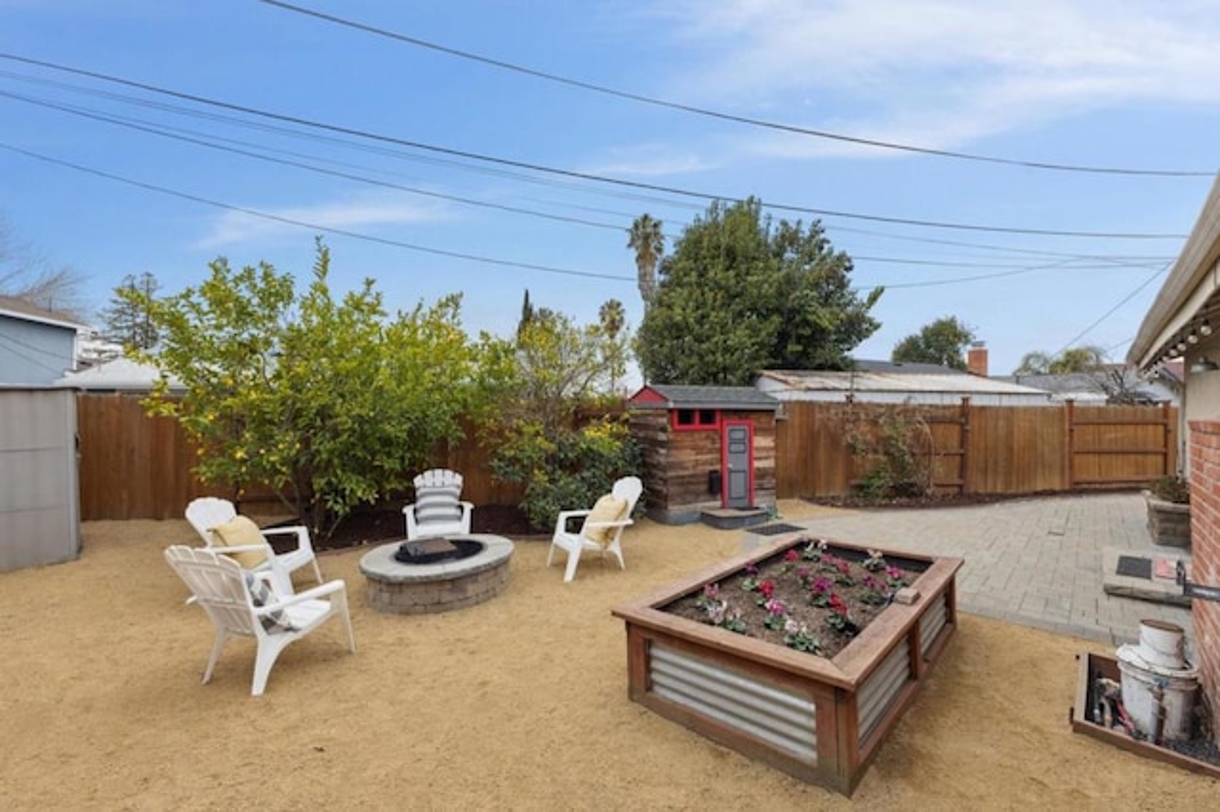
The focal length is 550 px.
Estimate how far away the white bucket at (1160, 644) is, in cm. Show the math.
Edges: (1163, 621), (1163, 667)
True size: about 20.4 cm
Size in pixels = 667 - 621 = 46 px
Depth = focal length * true size / size in pixels = 550 * 20.4 / 46 = 243.9 cm
